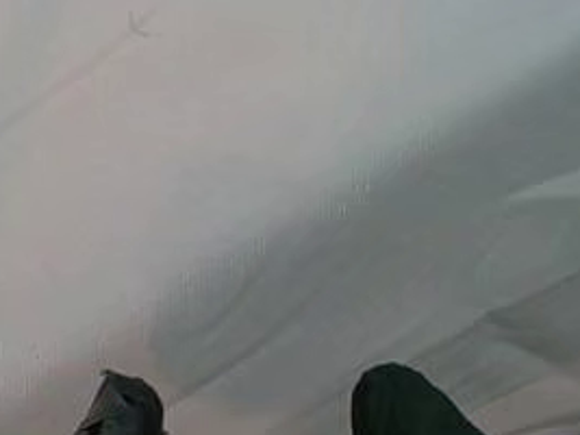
Query: Checking: how far is the point at (563, 344) from my camera right now?
Result: 20.0 cm
Query: How far back from the lens is the point at (389, 353)?
Result: 17.1 cm
Query: How far does the camera sit from the point at (200, 85)?
Result: 15.8 cm
Query: Tell me which of the point at (144, 44) and the point at (535, 357) sits nearer to the lens.
Result: The point at (144, 44)
Query: At what distance from the camera does the point at (322, 201) appear?
Result: 15.4 cm
Query: Work out how far the point at (322, 201) is from the point at (144, 44).
Result: 4.3 cm
